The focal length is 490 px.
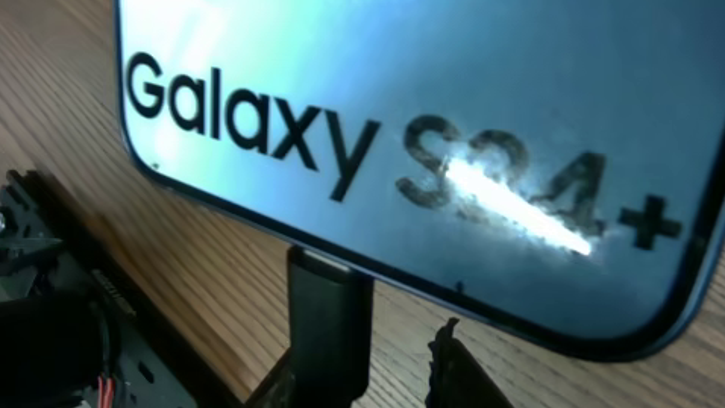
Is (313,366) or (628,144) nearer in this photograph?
(628,144)

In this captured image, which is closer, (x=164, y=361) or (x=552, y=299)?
(x=552, y=299)

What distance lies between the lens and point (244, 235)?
304mm

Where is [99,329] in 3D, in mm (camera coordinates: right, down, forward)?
(-158, 75, 307)

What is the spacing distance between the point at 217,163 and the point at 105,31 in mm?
364

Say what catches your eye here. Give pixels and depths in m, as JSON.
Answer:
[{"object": "phone", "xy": [439, 47], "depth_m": 0.044}]

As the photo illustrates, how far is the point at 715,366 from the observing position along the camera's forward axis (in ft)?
0.625

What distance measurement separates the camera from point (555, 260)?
0.139ft

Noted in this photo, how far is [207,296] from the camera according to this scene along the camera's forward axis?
1.051 ft

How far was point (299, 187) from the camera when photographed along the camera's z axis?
57mm

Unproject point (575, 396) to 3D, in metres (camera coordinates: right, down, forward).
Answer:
(0.095, 0.085, 0.216)

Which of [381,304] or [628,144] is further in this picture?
[381,304]

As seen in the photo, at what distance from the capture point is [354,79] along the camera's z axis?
5.0cm

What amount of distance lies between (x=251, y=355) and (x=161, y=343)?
0.058m

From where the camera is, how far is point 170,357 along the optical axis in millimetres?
308

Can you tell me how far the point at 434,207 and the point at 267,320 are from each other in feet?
0.874

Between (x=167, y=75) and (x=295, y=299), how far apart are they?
0.034m

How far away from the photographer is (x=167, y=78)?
0.065 metres
